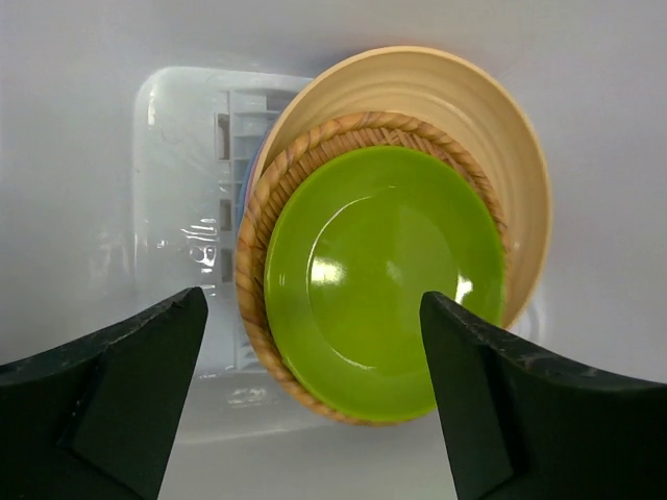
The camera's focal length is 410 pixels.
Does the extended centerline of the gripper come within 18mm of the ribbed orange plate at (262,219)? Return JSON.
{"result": false}
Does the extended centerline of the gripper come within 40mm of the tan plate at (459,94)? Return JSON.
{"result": false}
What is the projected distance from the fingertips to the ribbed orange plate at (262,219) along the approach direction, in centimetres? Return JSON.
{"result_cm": 6.1}
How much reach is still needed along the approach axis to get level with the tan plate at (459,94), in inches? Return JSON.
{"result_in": 6.0}
